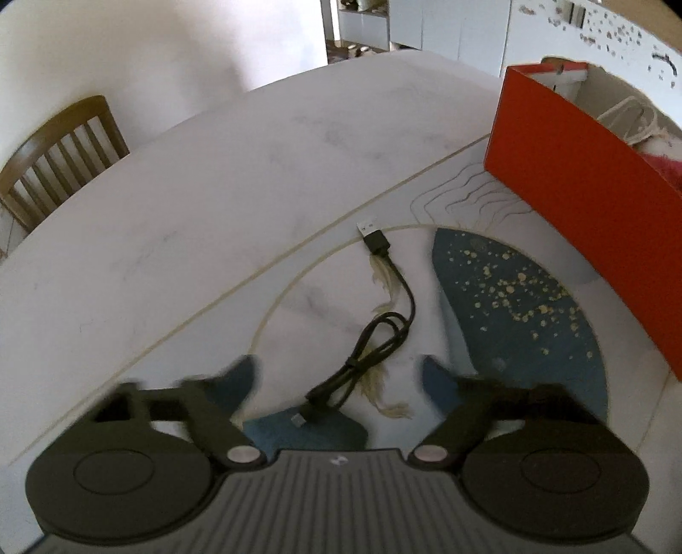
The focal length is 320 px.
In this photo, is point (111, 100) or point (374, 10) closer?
point (111, 100)

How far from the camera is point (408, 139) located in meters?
0.267

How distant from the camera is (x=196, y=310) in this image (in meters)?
0.187

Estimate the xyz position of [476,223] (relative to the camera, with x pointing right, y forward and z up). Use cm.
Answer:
(9.7, 20.9, 4.3)

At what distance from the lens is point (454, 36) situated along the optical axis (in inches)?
61.28

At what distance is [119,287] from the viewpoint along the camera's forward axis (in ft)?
0.661

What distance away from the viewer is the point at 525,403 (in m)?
0.078

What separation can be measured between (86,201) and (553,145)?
452 millimetres

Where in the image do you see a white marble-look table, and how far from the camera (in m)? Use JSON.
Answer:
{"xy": [192, 204], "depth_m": 0.240}

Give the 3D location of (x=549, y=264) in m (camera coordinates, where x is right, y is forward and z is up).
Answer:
(0.146, 0.188, 0.014)

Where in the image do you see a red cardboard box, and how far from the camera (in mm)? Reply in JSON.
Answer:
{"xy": [588, 204], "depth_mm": 173}

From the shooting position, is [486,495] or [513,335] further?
[513,335]

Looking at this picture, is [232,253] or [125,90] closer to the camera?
[232,253]

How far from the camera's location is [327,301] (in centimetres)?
18.5

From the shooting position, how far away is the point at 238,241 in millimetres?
214

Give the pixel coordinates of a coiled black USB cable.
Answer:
[379,324]

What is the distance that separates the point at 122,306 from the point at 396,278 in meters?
0.193

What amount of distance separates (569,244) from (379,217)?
15.0 centimetres

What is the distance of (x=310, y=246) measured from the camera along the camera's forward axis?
0.207 metres

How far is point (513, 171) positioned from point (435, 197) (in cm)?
7.5
